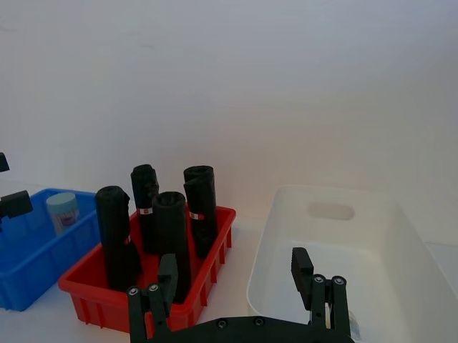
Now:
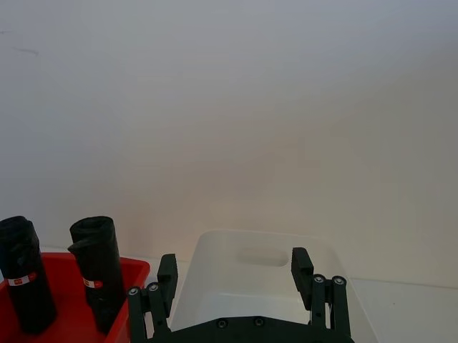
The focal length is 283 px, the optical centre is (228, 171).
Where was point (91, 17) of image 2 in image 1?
[196, 17]
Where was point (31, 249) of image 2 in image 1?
[155, 188]
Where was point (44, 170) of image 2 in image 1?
[153, 139]
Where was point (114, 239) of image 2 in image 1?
[214, 182]
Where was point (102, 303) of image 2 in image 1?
[202, 232]
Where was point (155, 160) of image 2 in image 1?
[240, 130]
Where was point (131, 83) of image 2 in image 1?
[224, 66]
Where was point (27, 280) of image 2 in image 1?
[151, 211]
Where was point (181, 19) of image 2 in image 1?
[266, 12]
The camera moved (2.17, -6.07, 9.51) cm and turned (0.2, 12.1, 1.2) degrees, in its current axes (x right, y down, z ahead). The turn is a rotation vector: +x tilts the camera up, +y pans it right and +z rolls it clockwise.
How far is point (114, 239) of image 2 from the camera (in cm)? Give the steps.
In image 1: (214, 182)
Lens distortion: small
With the camera's turn undone = (214, 182) rotated by (-0.2, -12.1, -1.2) degrees = (153, 184)
Parallax in y = 184 - 239 = -55 px
Pixels from centre = 184 - 171 = 13 px
Depth = (focal length * move down - pixels from centre * move ahead) / parallax = (283 * (-6.07) - 13 * 9.51) / (-55) = (-1717.81 - 123.63) / (-55) = -1841.44 / (-55) = 33.5 cm
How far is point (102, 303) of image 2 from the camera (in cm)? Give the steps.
In image 1: (202, 232)
Lens distortion: small
With the camera's turn undone = (202, 232) rotated by (-0.2, -12.1, -1.2) degrees = (141, 237)
Parallax in y = 237 - 303 = -66 px
Pixels from centre = 237 - 171 = 66 px
Depth = (focal length * move down - pixels from centre * move ahead) / parallax = (283 * (-6.07) - 66 * 9.51) / (-66) = (-1717.81 - 627.66) / (-66) = -2345.47 / (-66) = 35.5 cm
